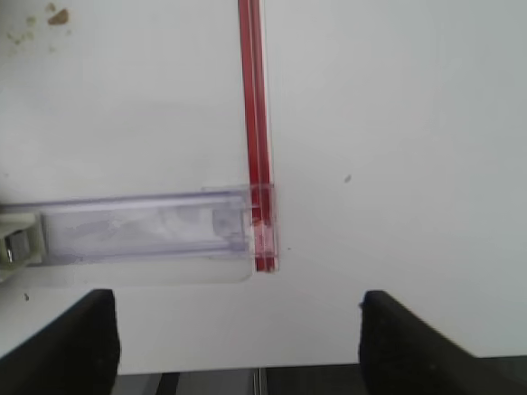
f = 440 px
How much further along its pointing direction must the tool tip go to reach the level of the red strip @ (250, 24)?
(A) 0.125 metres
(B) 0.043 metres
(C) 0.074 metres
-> A
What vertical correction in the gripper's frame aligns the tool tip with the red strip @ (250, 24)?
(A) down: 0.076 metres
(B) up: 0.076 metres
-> B
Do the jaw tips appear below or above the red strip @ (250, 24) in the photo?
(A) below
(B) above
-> A
